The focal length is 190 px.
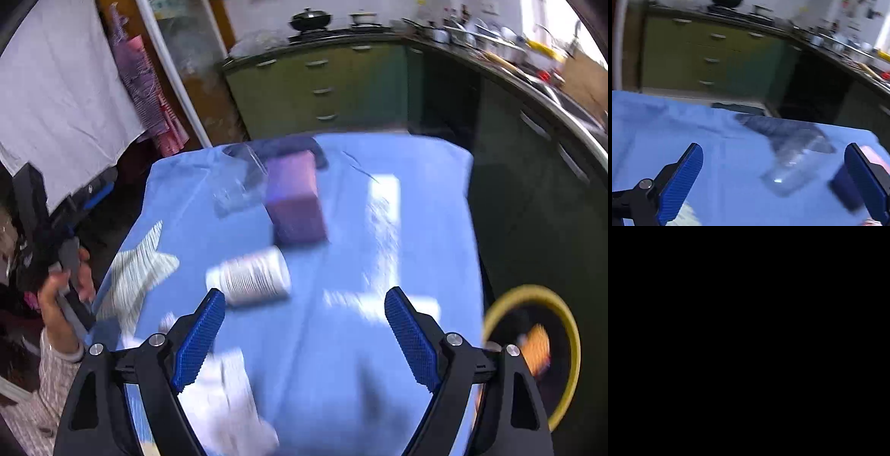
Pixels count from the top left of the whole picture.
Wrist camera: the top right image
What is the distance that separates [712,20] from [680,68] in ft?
1.617

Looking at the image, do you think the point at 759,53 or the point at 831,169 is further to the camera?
the point at 759,53

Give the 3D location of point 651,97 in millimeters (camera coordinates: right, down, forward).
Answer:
(-199, -27, 334)

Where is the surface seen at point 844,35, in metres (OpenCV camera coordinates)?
(0.846, -0.700, 1.445)

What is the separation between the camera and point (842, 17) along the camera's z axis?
1623mm

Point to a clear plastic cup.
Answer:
[793,169]

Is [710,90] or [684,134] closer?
[684,134]

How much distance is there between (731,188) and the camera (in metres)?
0.247

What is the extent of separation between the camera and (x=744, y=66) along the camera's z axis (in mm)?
1684

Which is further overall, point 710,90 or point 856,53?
point 710,90

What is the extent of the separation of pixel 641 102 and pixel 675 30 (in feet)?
4.069

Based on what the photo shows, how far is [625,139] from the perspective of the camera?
25.1 cm

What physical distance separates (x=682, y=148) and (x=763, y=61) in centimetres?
154.5

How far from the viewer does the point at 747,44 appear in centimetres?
157.3

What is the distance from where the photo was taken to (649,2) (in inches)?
47.10

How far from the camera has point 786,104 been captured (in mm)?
1644

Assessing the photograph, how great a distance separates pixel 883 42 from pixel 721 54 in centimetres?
147.5

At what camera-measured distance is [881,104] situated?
80.0 centimetres
